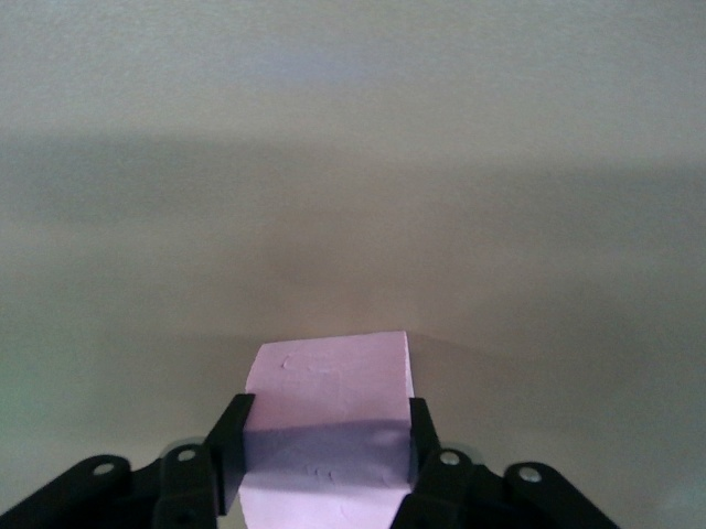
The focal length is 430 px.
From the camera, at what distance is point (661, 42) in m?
0.13

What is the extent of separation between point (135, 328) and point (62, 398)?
2.42 inches

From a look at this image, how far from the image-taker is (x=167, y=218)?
165 mm

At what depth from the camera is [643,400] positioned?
18.8cm

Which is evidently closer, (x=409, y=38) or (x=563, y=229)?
(x=409, y=38)

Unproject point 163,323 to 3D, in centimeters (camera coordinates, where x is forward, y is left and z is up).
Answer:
(18.5, 8.4, -2.4)

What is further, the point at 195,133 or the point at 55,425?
the point at 55,425

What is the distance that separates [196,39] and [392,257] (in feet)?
0.33

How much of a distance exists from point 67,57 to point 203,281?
9.0 cm

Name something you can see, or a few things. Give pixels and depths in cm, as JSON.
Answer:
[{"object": "pale pink block", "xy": [330, 410], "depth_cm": 14.0}]

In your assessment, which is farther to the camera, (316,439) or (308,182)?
(308,182)

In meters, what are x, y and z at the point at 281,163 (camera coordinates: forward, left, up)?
(0.154, 0.027, 0.038)

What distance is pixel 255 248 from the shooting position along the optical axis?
168 millimetres

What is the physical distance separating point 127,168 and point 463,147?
123 mm

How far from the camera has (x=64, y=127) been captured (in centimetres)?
15.3

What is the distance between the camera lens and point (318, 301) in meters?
0.18

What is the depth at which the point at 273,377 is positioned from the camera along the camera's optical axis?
6.33 inches

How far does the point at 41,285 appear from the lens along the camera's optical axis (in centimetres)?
18.1
